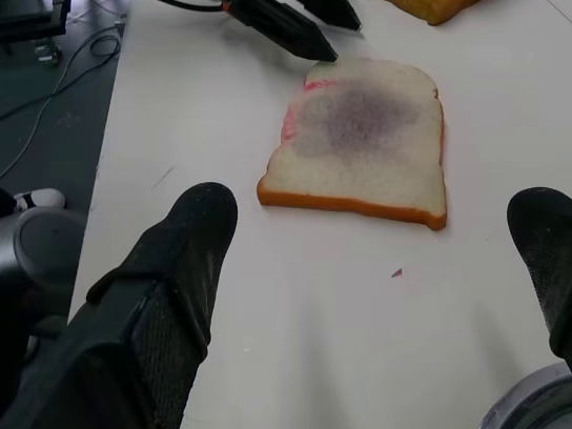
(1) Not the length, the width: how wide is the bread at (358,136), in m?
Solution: It's about 0.105 m across.
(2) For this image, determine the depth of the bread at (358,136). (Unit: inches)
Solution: Around 10.4 in.
